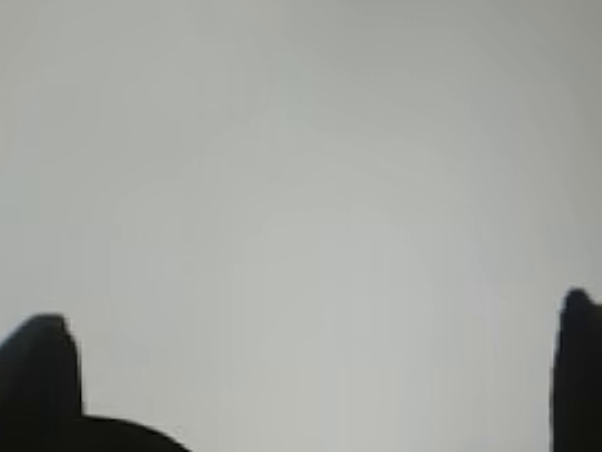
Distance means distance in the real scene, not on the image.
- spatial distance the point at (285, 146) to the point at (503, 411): 11.3 cm.
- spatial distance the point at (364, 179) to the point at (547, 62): 7.0 cm.
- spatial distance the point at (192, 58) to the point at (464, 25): 9.0 cm.
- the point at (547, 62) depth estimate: 34.3 cm.
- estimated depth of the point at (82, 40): 36.0 cm.
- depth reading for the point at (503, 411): 36.1 cm.
